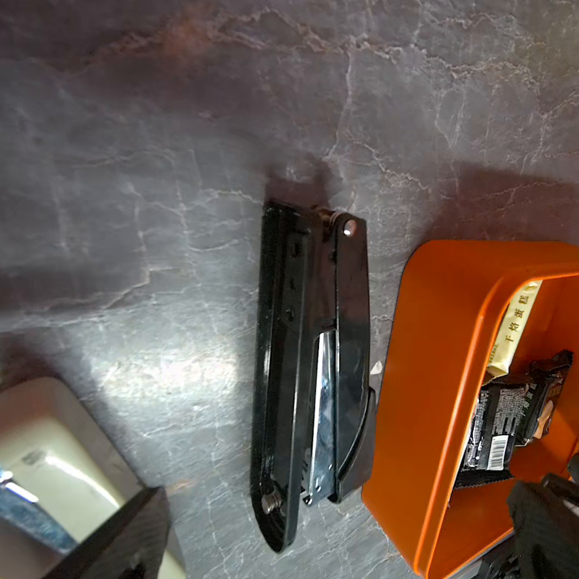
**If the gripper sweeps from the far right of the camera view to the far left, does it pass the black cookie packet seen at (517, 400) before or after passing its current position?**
before

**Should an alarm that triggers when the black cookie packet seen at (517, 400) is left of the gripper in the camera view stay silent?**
yes

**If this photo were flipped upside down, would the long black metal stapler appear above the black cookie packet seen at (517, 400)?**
no

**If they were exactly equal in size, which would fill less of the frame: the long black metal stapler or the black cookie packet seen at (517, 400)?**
the black cookie packet

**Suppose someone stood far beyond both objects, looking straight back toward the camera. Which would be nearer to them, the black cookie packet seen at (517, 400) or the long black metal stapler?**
the black cookie packet

